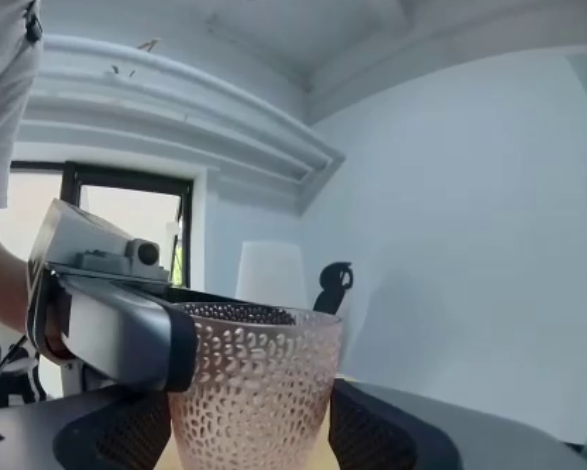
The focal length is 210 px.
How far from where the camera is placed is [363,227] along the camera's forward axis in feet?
5.606

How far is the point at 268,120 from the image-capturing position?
4.610ft

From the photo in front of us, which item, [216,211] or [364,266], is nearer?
[216,211]

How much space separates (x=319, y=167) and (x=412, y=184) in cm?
87.3

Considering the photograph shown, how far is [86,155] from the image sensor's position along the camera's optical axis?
969mm

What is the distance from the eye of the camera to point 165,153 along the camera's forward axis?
50.34 inches

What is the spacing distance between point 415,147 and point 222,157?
4.653ft

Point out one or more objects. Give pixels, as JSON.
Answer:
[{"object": "cup", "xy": [256, 397]}]

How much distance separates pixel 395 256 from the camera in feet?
4.921

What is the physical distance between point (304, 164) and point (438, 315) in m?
1.602

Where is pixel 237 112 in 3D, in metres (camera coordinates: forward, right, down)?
(1.325, -0.330, -0.820)

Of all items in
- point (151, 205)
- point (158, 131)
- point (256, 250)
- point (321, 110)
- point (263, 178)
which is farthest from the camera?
point (321, 110)

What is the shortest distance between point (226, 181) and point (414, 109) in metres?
1.536

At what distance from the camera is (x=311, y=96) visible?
2.307 meters

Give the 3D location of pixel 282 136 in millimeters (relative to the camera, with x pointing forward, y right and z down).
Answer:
(1602, -60, -746)

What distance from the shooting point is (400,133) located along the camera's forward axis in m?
1.586

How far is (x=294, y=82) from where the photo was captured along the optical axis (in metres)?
2.323

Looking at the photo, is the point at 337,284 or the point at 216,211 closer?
the point at 337,284
